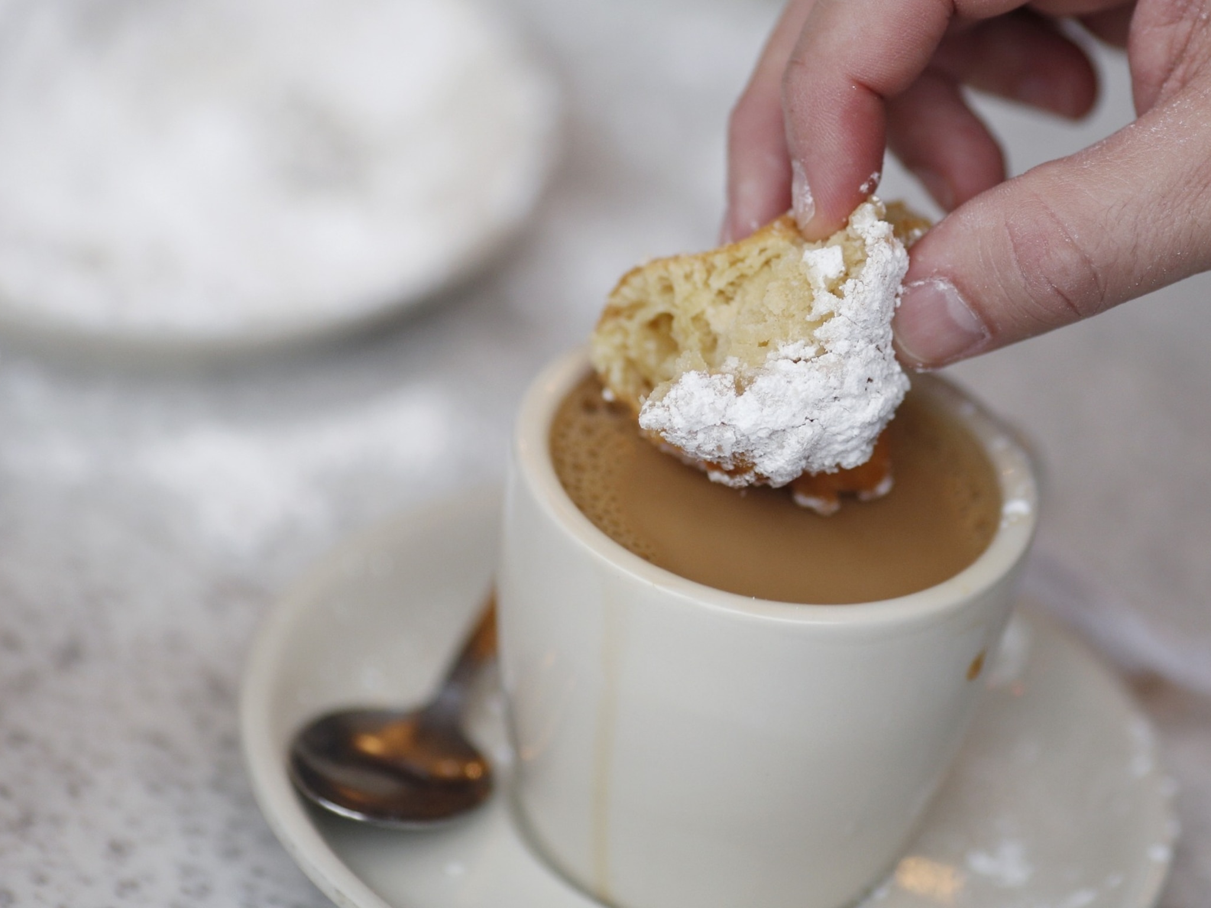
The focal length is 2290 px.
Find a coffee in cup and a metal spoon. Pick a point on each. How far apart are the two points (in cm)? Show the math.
Coffee in cup: at (773, 522), depth ~ 36.8 cm
Metal spoon: at (400, 752), depth ~ 37.5 cm
Gap in the image plane ~ 7.2 cm
Depth gap = 37.5 - 36.8 = 0.7 cm
Straight-line distance = sqrt(gap in the image plane**2 + depth gap**2) = sqrt(7.2**2 + 0.7**2) = 7.2 cm
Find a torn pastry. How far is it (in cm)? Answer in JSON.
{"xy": [769, 355], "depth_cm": 35.3}
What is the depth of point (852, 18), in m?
0.366
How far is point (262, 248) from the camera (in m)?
0.467
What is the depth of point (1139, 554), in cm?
47.8
